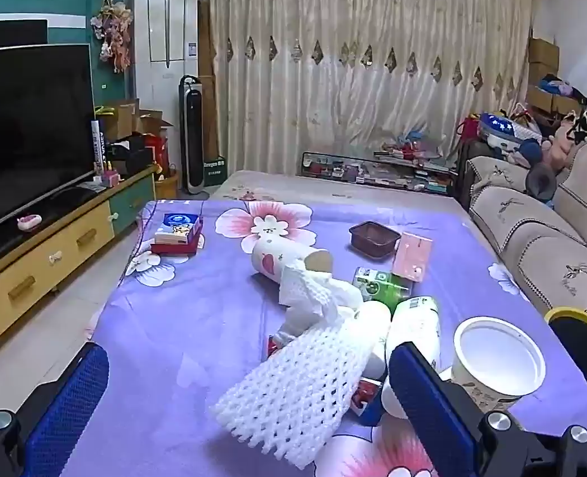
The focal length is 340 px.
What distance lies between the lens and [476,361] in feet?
0.897

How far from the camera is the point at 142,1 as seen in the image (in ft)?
6.493

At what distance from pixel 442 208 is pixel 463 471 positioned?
2.495m

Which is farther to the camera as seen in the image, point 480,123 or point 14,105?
point 480,123

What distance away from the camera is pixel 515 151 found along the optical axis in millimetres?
2058

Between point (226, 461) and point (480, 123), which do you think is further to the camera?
point (480, 123)

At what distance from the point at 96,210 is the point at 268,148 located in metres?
1.735

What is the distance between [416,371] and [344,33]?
3.071 metres

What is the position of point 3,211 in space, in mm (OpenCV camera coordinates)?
(-1409, -156, 1236)

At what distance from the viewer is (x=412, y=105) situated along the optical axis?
108.56 inches

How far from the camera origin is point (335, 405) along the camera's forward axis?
0.796 feet

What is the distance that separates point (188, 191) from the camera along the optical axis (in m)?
2.599

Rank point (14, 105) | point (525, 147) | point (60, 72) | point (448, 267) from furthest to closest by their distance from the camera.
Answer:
point (525, 147) > point (60, 72) > point (14, 105) > point (448, 267)

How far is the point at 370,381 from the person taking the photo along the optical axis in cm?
30.6

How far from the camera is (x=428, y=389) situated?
8.4cm

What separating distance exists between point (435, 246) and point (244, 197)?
5.890 feet

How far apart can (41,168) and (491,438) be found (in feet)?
6.649

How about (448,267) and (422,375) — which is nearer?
(422,375)

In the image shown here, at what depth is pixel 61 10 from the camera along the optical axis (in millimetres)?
1481

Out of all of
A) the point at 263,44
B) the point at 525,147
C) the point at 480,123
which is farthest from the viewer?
the point at 263,44

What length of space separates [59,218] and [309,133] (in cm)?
223.2

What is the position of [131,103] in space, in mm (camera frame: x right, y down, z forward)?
(-1062, -929, 2001)

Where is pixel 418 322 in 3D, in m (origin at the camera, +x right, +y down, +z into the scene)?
(0.132, 0.085, 0.334)
